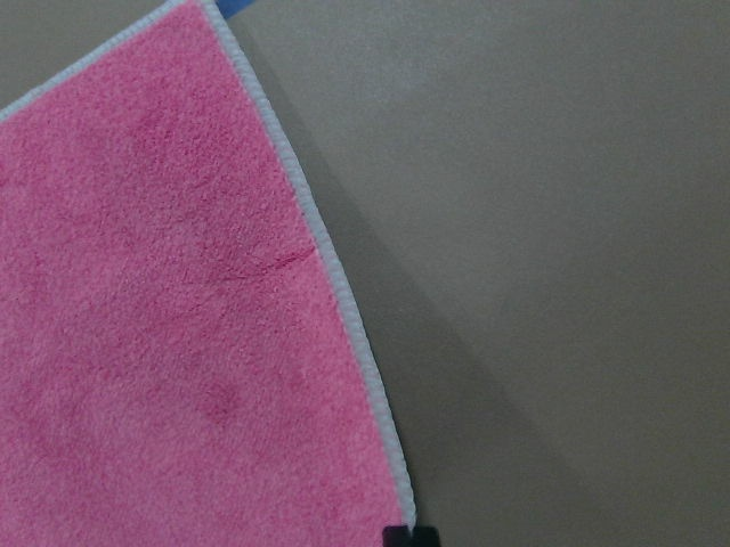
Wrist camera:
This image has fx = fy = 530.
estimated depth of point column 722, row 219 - 18 centimetres.
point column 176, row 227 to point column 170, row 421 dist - 8 centimetres.
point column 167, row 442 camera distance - 20 centimetres.
